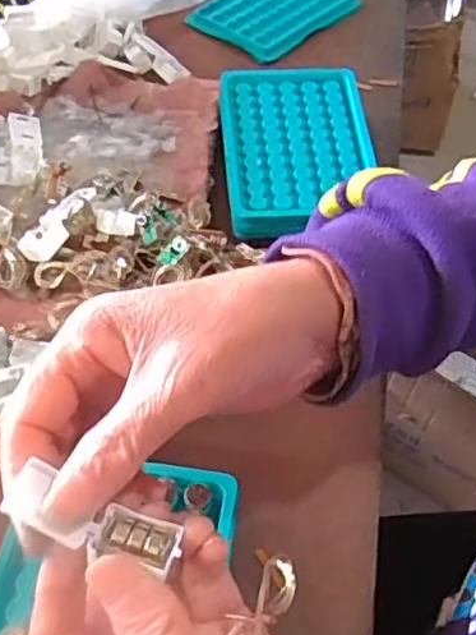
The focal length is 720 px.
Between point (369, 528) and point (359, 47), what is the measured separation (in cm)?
40.3

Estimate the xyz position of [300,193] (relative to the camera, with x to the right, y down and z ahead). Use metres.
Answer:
(0.040, -0.079, 0.459)

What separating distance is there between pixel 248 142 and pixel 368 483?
23.6 cm

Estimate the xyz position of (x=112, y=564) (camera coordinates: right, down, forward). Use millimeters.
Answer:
(-37, 73, 218)

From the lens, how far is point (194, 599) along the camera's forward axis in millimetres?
249

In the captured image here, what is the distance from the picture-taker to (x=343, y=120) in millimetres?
492

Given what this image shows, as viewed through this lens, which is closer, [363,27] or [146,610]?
[146,610]

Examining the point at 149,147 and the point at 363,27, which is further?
the point at 363,27

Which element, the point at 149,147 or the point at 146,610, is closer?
the point at 146,610

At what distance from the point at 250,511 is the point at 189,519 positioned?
0.428 ft

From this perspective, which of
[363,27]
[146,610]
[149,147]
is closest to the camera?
[146,610]

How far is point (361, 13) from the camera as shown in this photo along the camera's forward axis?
2.037 feet

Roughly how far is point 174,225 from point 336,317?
0.639 ft

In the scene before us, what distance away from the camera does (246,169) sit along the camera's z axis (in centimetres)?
46.8

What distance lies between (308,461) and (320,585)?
62 mm

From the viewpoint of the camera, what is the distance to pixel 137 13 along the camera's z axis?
554 millimetres

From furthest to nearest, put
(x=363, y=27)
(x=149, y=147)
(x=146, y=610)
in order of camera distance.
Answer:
(x=363, y=27) > (x=149, y=147) > (x=146, y=610)

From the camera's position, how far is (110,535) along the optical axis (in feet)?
0.75

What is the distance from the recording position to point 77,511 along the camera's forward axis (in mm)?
222

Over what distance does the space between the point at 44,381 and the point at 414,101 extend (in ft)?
4.36

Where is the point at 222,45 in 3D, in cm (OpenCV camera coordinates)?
(-1.3, -22.6, 59.5)

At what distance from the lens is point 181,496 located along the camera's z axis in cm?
32.8

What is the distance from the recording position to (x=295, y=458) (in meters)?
0.38
